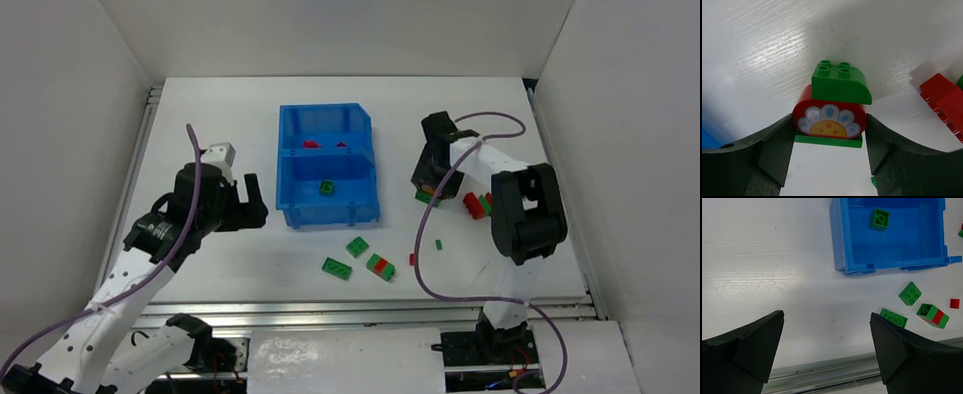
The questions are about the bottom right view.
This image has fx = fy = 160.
Input: Before I do anything, I need to know how wide the square green lego at (909, 293) is. In centimetres, please. Just the number.
Output: 4.5
Input: Depth of the square green lego at (909, 293) from the viewer in centimetres? Just the number.
Output: 35.2
